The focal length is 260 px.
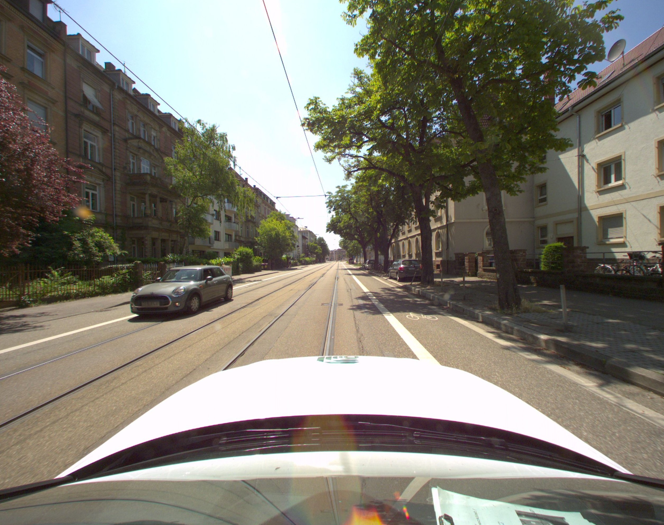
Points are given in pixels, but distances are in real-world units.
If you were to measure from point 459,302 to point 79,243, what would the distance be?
1838 centimetres

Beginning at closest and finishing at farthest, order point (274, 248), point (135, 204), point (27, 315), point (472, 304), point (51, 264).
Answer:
1. point (472, 304)
2. point (27, 315)
3. point (51, 264)
4. point (135, 204)
5. point (274, 248)

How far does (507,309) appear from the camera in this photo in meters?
6.56

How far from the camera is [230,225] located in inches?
1515

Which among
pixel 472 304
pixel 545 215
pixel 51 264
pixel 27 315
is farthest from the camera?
pixel 545 215

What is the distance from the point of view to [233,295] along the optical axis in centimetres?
1079

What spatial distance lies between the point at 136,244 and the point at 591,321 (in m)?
27.8

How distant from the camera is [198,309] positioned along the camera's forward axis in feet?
26.8

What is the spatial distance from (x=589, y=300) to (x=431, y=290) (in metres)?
4.74

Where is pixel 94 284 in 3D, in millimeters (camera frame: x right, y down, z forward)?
(-11380, 1028, 12402)

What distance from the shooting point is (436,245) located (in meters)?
22.8

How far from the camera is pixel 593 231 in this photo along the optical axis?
48.0 feet

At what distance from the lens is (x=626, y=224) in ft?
42.3

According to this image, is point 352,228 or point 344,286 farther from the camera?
point 352,228

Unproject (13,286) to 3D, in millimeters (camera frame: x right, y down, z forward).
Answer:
(-11053, 822, 8998)

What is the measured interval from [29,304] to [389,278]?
18.4 m

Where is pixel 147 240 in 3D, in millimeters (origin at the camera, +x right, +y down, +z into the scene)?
(-14839, -1726, 20760)

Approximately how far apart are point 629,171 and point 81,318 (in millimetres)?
24058

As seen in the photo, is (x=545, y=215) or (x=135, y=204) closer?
(x=545, y=215)

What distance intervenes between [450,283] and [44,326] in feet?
49.1

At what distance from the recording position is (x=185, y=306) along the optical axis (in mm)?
7757

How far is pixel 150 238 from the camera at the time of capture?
20931 mm

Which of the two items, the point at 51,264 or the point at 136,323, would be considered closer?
the point at 136,323
